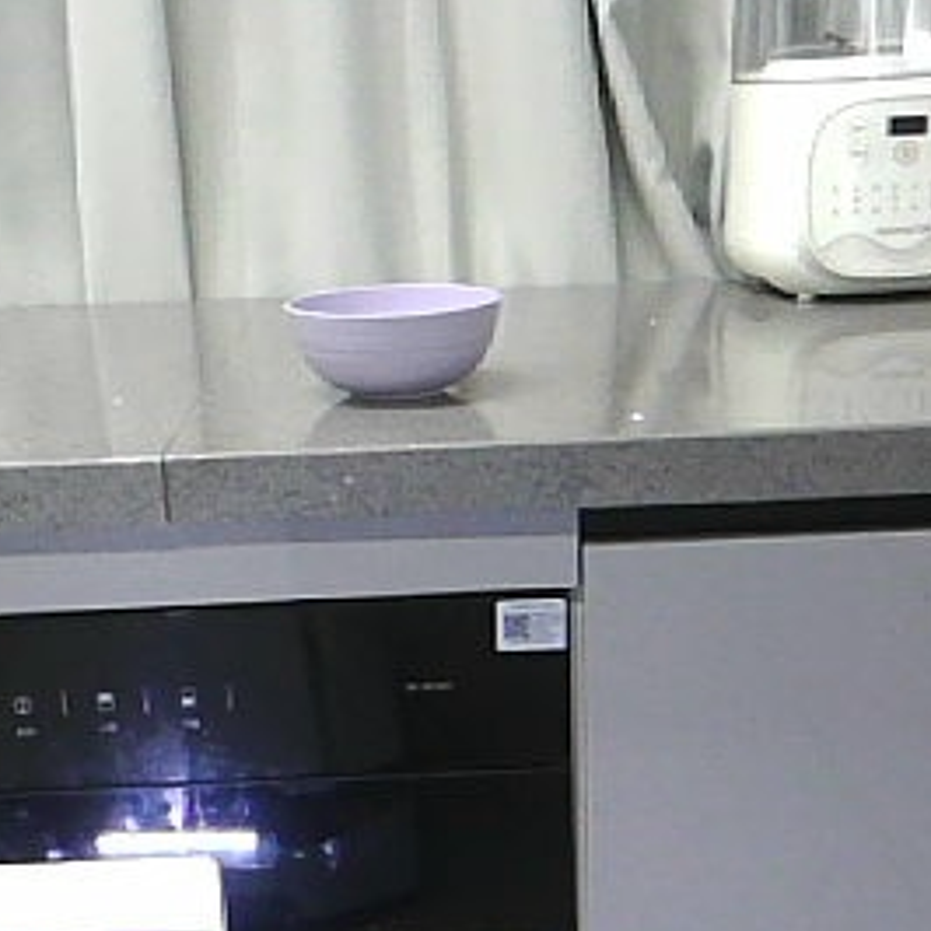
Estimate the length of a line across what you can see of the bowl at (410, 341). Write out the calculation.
Physical size ≈ 11.3 cm
Edges: (299, 341), (488, 341)
Apparent size = 488 - 299 = 189 px
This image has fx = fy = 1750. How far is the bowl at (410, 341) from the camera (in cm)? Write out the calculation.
Depth = focal length * physical size / apparent size = 1750 * 11.3 / 189 = 104.6 cm
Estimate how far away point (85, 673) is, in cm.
100.2
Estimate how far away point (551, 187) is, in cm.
153.7
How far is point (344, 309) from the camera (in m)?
1.125
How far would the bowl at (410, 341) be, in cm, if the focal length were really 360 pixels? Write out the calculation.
Depth = focal length * physical size / apparent size = 360 * 11.3 / 189 = 21.5 cm
